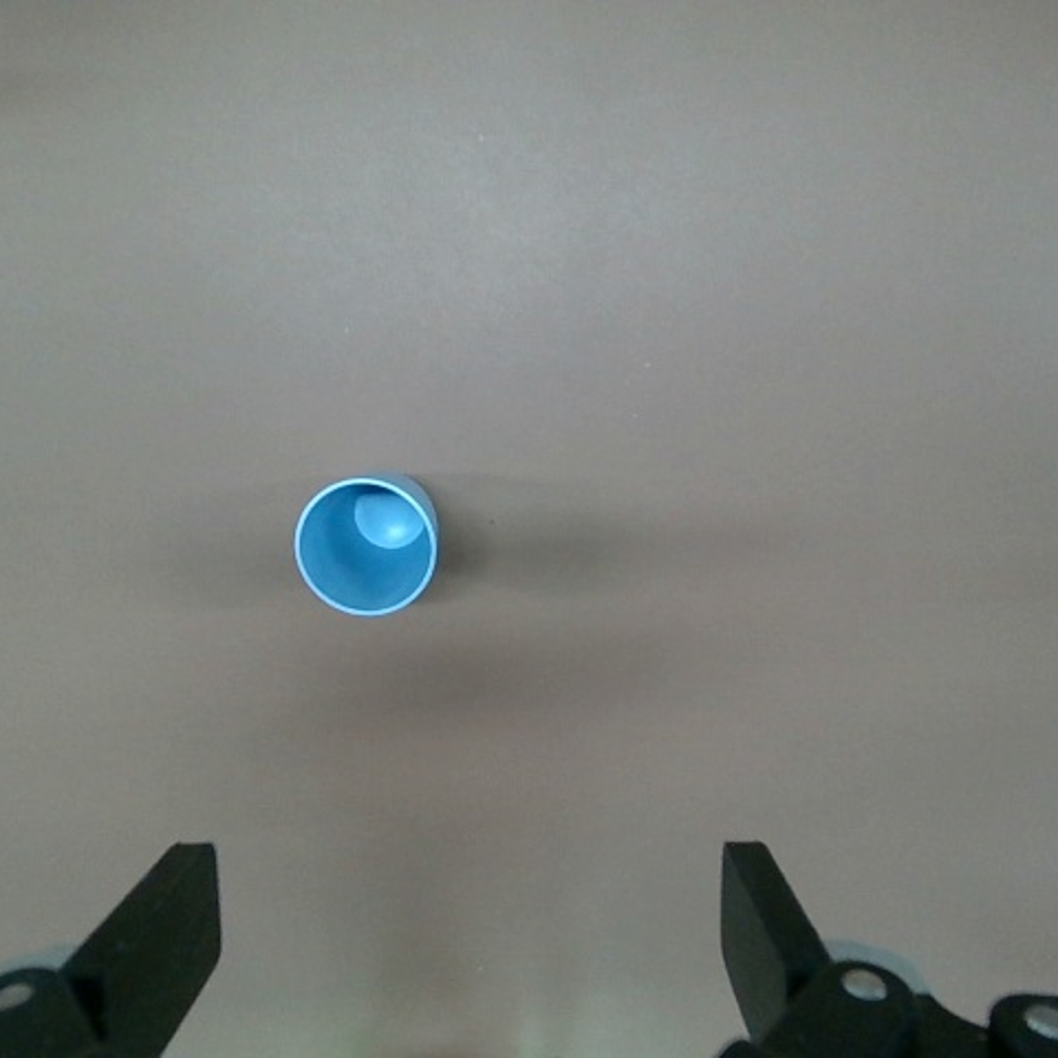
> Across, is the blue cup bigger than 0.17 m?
No.
